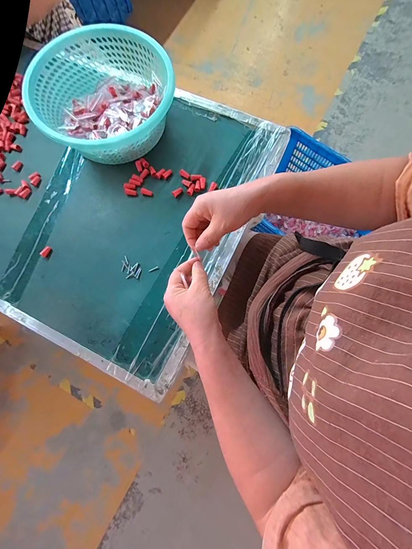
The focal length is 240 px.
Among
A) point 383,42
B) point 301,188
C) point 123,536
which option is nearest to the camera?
point 301,188

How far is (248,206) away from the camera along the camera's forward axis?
31.2 cm

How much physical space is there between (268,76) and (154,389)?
71.74 inches

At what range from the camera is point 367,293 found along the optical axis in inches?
7.37

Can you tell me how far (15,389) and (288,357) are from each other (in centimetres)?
143.4

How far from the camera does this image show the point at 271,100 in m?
1.444

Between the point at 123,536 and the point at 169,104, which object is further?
the point at 123,536

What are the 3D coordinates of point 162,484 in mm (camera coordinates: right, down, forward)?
(-189, 924, 1058)

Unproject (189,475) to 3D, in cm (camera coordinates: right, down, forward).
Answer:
(-7.3, 88.8, 106.3)

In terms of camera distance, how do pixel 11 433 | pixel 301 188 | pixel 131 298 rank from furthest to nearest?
pixel 11 433 → pixel 131 298 → pixel 301 188

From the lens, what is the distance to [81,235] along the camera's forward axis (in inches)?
20.11

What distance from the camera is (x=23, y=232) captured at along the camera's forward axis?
0.516 metres

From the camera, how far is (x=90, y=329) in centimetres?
46.2

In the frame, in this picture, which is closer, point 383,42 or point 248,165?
point 248,165

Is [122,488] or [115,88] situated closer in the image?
[115,88]

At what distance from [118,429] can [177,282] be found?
1084 mm

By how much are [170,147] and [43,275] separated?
0.381 metres

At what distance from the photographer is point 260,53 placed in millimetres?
1514

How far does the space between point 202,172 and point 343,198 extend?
0.291 meters

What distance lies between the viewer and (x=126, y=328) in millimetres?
453

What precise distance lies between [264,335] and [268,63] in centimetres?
184.3

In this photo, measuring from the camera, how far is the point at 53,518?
105.3cm

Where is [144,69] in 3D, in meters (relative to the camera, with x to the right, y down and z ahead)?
(-0.132, -0.446, 0.523)
